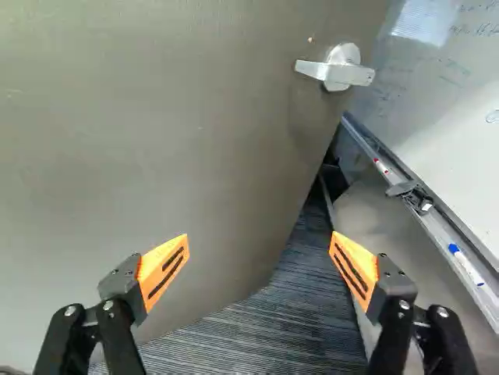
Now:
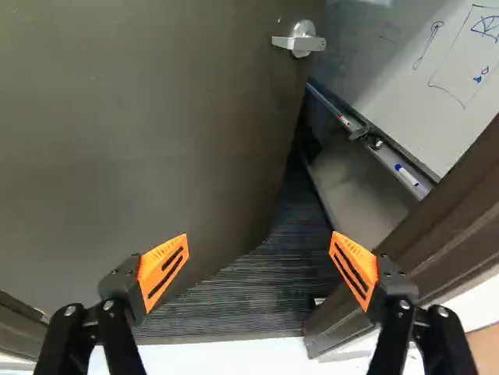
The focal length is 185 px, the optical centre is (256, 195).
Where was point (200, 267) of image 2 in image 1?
[176, 315]
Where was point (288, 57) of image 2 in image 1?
[317, 89]
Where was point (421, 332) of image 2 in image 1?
on the gripper
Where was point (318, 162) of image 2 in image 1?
[341, 201]
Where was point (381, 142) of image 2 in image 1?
[431, 206]
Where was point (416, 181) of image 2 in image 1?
[481, 279]
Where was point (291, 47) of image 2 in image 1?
[323, 76]
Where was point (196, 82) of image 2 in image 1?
[176, 109]
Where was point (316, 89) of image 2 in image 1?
[352, 124]
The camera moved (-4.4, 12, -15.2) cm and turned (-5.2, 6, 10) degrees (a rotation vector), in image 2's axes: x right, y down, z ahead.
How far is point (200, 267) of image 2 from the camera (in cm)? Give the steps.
Same point in image 1: (176, 315)
Lens distortion: small
Without the rotation = (176, 315) rotated by (5.2, -6, -10) degrees = (178, 310)
Disparity in y = 310 − 267 = 43 px
Pixels from centre = 310 − 195 = 115 px
Depth = (focal length × move down − pixels from centre × move ahead) / disparity = (185 × 12 − 115 × (-15.2)) / 43 = (2220 − (-1748)) / 43 = 3968 / 43 = 92.3 cm
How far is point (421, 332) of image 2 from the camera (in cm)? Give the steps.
Same point in image 1: it moves with the camera, so can't triangulate
Depth by eye ≈ 10.1 cm
